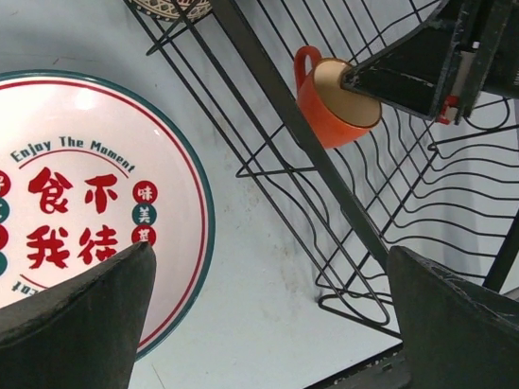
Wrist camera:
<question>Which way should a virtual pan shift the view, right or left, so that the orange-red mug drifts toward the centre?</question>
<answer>right</answer>
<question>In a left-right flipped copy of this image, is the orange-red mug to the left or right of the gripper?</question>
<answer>left</answer>
